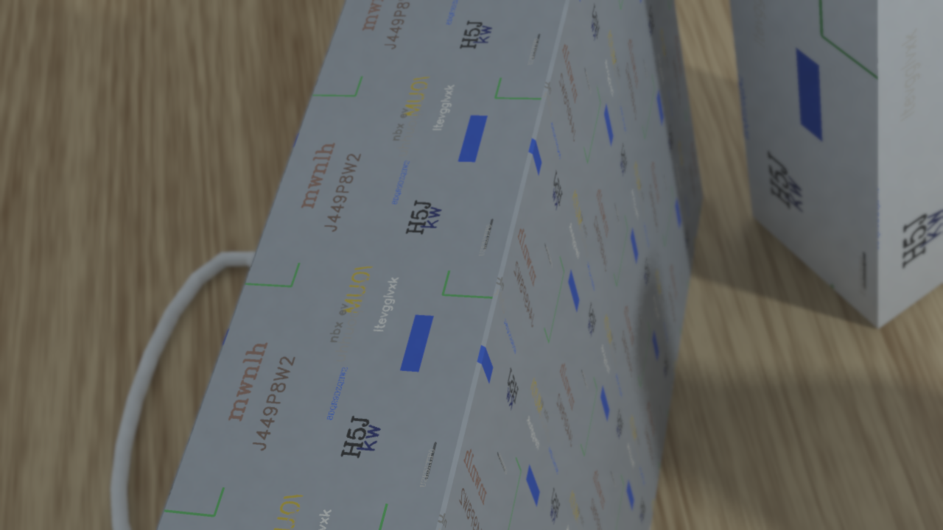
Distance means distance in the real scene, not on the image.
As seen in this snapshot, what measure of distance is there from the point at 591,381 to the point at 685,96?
0.16m

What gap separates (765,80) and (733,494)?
139 mm

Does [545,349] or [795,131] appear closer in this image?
[545,349]

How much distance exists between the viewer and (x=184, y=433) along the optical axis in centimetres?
57.2

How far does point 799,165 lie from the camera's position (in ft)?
1.68

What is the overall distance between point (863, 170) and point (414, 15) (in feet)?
0.57

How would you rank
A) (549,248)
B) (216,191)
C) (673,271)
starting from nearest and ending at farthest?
(549,248) → (673,271) → (216,191)

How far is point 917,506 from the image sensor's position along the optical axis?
492 millimetres

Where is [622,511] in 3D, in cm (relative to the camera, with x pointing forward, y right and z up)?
(45.7, 4.6, -7.5)

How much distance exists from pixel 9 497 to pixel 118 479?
1.86 inches

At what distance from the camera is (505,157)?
337mm

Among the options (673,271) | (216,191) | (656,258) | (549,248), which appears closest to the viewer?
(549,248)

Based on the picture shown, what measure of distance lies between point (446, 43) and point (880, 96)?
14.7cm

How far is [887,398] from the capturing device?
1.697 ft

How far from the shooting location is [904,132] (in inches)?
18.06

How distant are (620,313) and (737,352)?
114 mm

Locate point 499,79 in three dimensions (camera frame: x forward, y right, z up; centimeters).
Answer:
(35.2, 0.6, 4.3)

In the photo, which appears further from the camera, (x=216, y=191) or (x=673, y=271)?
(x=216, y=191)

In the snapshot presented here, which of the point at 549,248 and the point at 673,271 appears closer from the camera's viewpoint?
the point at 549,248

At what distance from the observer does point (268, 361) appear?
12.49 inches

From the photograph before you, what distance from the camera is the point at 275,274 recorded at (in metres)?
0.33

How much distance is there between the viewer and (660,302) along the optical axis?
504mm

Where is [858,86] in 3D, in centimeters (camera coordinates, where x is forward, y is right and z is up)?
(44.4, 11.4, 5.3)
